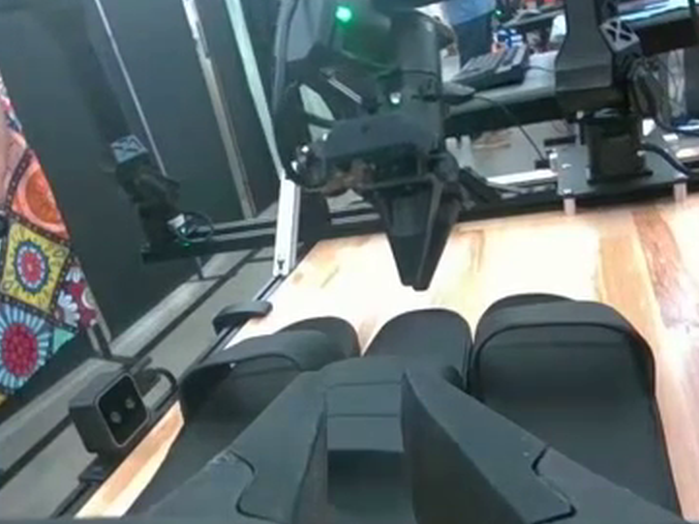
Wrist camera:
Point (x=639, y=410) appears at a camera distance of 33.3 centimetres.
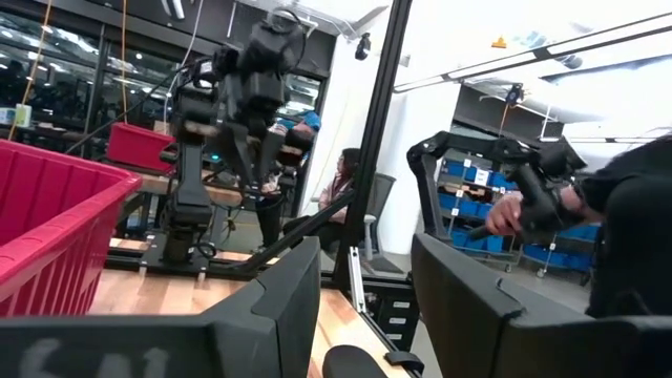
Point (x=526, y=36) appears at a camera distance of 326.4 centimetres.
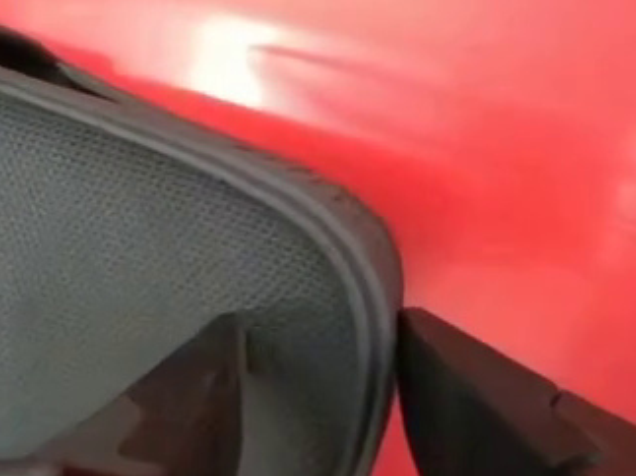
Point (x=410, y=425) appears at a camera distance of 9.6 centimetres.
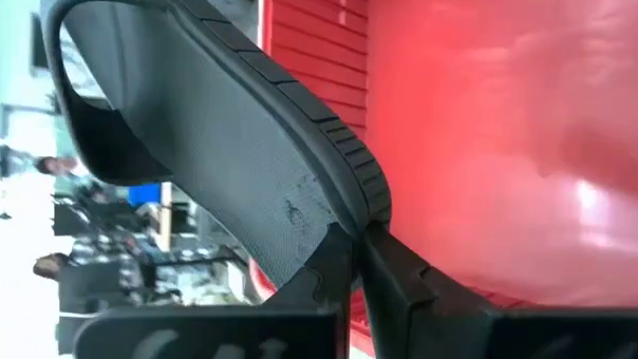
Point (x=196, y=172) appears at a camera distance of 17.0 centimetres.
